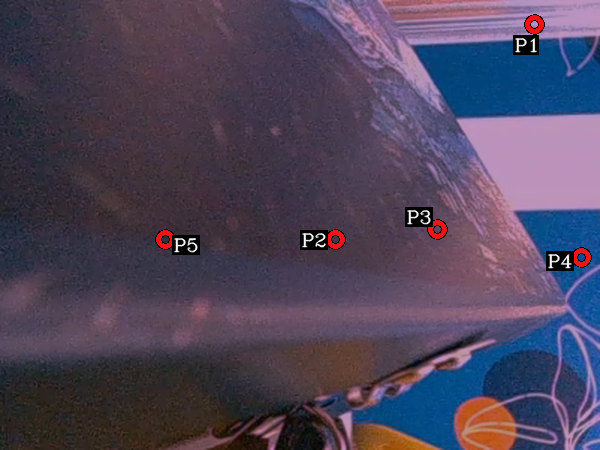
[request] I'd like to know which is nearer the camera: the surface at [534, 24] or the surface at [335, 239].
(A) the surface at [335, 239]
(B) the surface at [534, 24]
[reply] A
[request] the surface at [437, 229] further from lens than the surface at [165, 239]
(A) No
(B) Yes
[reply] B
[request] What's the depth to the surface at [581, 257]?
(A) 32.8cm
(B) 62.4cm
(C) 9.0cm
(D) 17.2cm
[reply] B
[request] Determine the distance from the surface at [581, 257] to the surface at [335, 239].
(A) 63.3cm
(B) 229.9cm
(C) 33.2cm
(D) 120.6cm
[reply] A
